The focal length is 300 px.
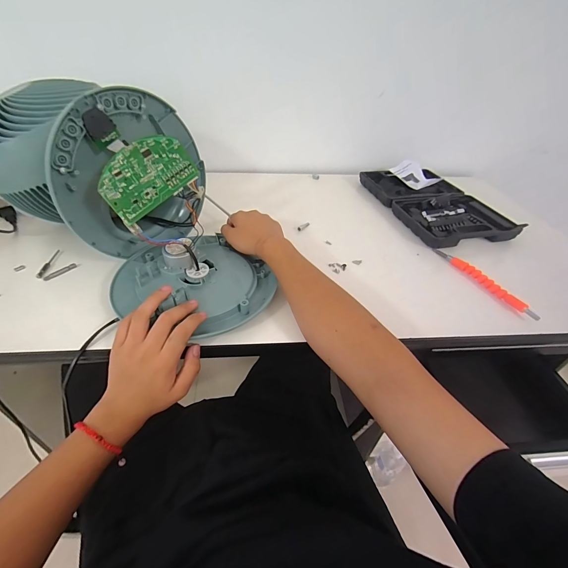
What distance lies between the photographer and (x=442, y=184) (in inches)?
29.66

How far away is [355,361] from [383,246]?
30.8cm

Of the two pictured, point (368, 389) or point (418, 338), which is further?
point (418, 338)

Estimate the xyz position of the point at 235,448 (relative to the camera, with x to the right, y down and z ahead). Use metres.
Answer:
(-0.058, 0.197, 0.363)

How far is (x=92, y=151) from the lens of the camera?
16.66 inches

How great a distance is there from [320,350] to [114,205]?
325mm

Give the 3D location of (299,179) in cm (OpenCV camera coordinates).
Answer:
(4.2, -27.9, 80.9)

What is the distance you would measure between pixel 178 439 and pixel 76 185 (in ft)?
1.23

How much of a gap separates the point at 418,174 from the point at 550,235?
307mm

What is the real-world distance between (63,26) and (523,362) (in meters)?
1.52

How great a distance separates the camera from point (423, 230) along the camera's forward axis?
0.58 m

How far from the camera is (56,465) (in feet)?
1.01

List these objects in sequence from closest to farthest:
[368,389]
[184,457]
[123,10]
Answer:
1. [368,389]
2. [184,457]
3. [123,10]

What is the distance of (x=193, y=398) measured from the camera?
1089 millimetres

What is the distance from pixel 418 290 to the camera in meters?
0.49

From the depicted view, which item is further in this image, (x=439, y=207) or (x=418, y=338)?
(x=439, y=207)

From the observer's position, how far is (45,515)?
286 mm

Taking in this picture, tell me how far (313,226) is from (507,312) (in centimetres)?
36.3

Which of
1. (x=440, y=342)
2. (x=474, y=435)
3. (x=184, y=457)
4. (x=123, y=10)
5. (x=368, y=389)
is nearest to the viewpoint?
(x=474, y=435)

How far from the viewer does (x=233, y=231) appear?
1.658 feet

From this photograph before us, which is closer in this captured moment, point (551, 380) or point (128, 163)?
point (128, 163)

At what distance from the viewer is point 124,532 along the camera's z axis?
33.0cm

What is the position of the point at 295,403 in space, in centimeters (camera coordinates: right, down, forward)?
(1.9, 19.1, 48.5)
